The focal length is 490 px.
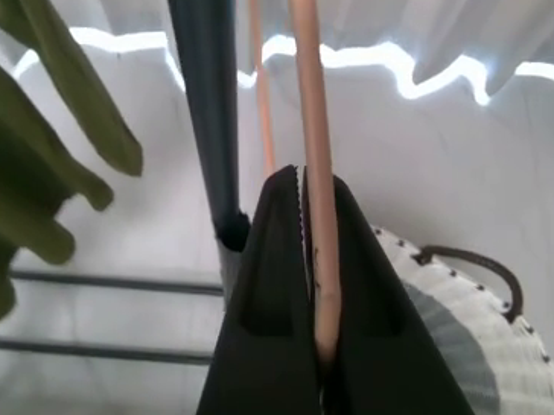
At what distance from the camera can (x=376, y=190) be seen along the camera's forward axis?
1.18 metres

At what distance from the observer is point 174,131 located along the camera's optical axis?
46.70 inches

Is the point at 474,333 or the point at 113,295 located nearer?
the point at 474,333

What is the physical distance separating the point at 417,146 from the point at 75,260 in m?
0.85

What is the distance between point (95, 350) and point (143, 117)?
21.62 inches

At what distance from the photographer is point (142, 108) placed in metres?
1.20

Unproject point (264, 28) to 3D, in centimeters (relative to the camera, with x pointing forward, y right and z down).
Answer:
(108.9, -2.9, -40.2)

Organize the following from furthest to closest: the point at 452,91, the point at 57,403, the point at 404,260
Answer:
the point at 452,91
the point at 57,403
the point at 404,260

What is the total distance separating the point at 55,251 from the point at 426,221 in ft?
2.77

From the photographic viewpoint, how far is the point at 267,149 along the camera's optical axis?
3.829ft

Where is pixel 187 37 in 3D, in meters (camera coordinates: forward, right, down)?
(0.153, -0.028, -0.054)

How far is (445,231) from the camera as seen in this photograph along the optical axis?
3.828ft

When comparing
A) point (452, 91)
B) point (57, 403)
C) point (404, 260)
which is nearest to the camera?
point (404, 260)

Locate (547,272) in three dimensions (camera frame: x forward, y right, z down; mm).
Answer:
(1158, 626, 151)

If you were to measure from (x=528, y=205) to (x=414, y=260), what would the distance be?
26.63 inches

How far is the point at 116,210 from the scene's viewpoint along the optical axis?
1114 mm

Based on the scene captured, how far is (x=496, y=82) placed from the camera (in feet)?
4.12

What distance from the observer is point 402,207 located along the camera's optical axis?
117.3 centimetres

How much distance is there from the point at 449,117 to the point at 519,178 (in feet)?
0.74

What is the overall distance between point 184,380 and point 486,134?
0.93 meters

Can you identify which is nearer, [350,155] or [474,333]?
[474,333]

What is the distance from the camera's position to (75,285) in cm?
105.4

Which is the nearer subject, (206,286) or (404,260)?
(404,260)
